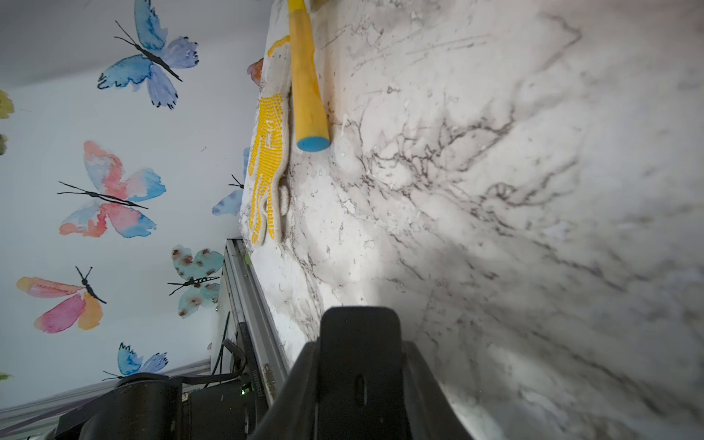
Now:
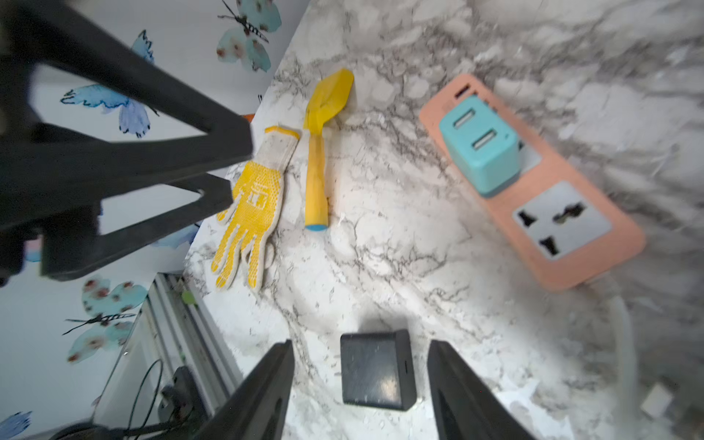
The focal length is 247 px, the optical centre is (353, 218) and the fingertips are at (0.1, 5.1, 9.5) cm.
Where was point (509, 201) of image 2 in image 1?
out of view
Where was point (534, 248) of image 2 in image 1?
out of view
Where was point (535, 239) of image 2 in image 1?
out of view
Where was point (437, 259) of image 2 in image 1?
[494, 124]
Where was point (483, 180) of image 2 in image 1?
out of view
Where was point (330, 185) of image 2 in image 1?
[329, 83]
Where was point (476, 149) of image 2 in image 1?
out of view
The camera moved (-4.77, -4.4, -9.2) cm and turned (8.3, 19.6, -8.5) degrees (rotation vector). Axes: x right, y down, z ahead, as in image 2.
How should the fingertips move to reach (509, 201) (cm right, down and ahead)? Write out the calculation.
Same point in image 1: out of view, so can't triangulate
Depth: about 15.8 cm
Right of the camera = (x - centre x) * depth / focal length = (509 - 353) * 15.8 / 247 = 10.0 cm
Down from the camera = (y - centre y) * depth / focal length = (201 - 218) * 15.8 / 247 = -1.1 cm
Offset = (right, down, depth) - fingertips = (10.0, -1.1, 15.8) - (0.1, 5.1, 9.5) = (9.9, -6.2, 6.3) cm
Between the fingers? no
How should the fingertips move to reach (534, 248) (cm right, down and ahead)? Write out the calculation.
Same point in image 1: out of view, so can't triangulate
Depth: about 14.6 cm
Right of the camera = (x - centre x) * depth / focal length = (534 - 353) * 14.6 / 247 = 10.7 cm
Down from the camera = (y - centre y) * depth / focal length = (248 - 218) * 14.6 / 247 = 1.8 cm
Offset = (right, down, depth) - fingertips = (10.7, 1.8, 14.6) - (0.1, 5.1, 9.5) = (10.6, -3.3, 5.1) cm
Between the fingers? no
